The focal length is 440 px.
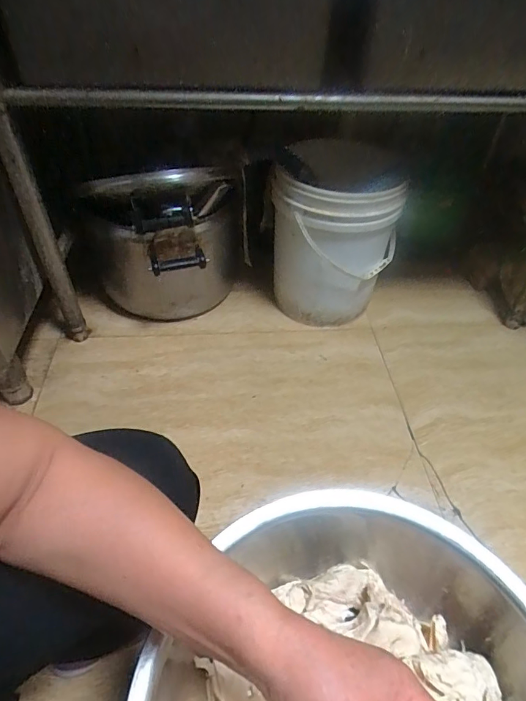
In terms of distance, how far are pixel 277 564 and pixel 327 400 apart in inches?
22.07

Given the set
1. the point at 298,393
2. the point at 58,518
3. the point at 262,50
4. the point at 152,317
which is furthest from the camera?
the point at 152,317

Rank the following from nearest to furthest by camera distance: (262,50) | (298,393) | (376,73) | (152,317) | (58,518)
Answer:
(58,518), (262,50), (376,73), (298,393), (152,317)

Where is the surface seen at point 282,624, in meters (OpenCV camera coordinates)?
(0.012, 0.162, 0.259)

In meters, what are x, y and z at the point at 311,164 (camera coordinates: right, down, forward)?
(0.115, -0.445, 1.048)

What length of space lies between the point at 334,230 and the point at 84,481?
783 millimetres

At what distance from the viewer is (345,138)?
1.019 meters

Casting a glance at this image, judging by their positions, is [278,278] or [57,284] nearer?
[57,284]

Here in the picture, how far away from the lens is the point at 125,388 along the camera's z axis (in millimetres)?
1016

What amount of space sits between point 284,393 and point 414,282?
60.8 centimetres

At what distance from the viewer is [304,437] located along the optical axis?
0.932 metres

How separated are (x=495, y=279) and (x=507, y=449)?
56.3 cm

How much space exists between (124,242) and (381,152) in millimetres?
654

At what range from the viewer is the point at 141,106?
2.434 feet

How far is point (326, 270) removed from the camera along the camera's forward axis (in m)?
1.030

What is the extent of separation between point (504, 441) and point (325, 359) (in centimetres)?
43.4

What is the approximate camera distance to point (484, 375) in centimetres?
107.1

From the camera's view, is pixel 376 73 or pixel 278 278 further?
pixel 278 278

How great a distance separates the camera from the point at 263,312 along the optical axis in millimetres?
1221

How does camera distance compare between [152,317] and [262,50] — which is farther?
[152,317]

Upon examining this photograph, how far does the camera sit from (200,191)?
912mm

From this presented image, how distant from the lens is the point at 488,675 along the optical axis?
41.6 cm

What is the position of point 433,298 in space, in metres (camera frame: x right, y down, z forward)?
(0.505, -0.154, 1.291)
